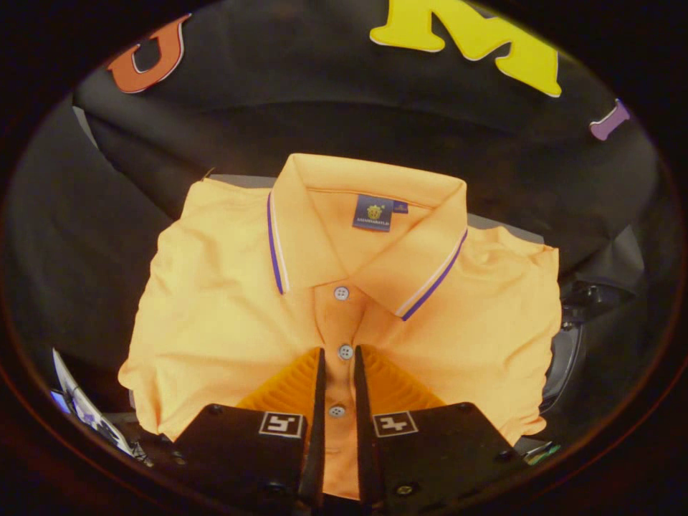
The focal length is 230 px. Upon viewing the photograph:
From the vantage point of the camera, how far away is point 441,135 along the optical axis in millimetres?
426

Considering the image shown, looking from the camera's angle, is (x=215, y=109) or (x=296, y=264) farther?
(x=215, y=109)

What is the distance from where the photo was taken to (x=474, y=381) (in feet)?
0.389

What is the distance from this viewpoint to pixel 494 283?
150mm

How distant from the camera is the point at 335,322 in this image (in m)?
0.143

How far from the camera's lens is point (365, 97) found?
1.143 feet

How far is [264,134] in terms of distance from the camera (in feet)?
1.561

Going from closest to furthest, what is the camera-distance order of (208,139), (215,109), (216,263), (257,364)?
1. (257,364)
2. (216,263)
3. (215,109)
4. (208,139)

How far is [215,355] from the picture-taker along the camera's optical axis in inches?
5.07

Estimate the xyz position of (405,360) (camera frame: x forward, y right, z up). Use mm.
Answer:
(129, 39, -74)

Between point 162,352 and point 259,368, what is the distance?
0.300 feet

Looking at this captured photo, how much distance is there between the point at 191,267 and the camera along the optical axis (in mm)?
152

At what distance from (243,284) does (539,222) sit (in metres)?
0.956

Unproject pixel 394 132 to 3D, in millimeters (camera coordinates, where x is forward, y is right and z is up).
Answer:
(443, 115, 330)

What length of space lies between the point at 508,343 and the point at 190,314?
9.56 inches

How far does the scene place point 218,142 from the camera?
0.494m

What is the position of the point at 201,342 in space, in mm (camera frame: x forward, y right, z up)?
(132, -103, -69)

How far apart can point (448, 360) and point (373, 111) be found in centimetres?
50.5

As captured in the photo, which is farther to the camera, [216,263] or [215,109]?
[215,109]

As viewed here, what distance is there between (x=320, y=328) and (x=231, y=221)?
119 millimetres

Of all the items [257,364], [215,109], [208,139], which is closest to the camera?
[257,364]

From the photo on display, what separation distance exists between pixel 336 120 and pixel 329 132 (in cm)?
4.7

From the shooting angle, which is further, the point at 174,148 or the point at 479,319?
the point at 174,148
